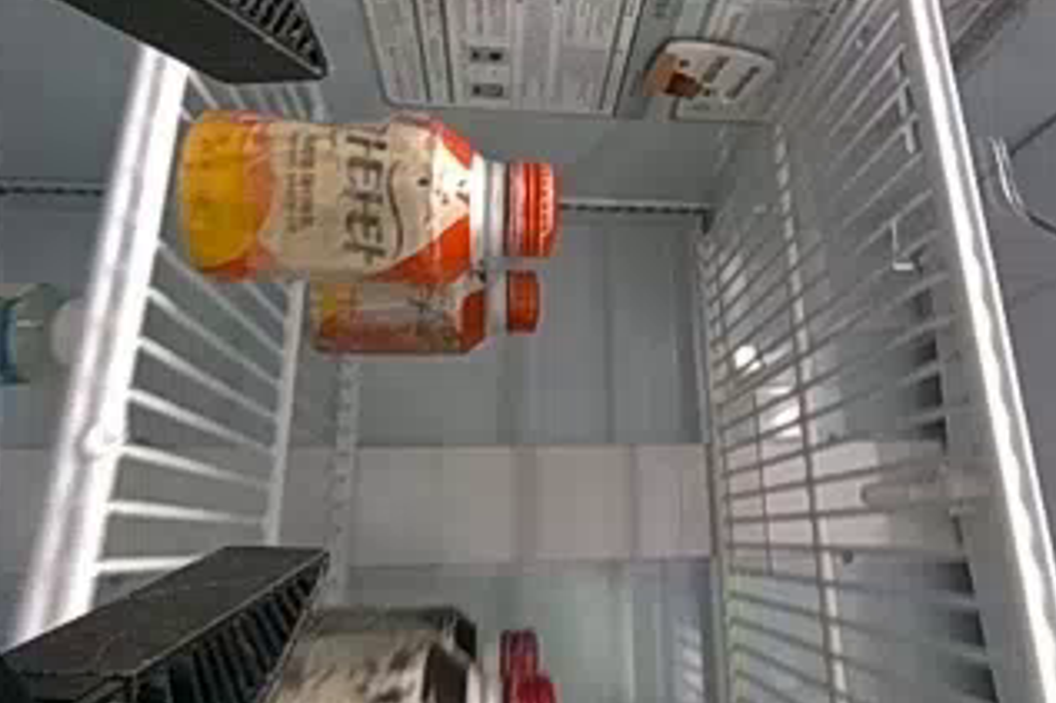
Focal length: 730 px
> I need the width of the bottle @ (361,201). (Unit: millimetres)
54 mm
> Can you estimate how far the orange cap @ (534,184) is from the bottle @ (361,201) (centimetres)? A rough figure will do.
6 cm
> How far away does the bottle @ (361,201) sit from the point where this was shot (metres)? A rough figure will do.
0.25 m
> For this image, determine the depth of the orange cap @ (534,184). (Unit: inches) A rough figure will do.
11 in
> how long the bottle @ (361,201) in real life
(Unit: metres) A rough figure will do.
0.13 m
